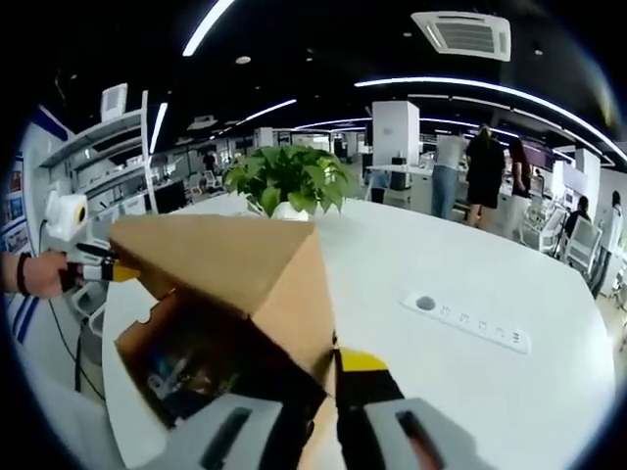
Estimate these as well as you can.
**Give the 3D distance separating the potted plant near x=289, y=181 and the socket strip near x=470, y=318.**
Approximately 527 mm

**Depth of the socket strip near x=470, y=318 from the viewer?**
Approximately 302 mm

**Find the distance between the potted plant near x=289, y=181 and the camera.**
Approximately 518 mm

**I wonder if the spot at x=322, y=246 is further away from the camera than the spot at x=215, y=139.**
No

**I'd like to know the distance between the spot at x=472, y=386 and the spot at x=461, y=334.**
Approximately 105 mm

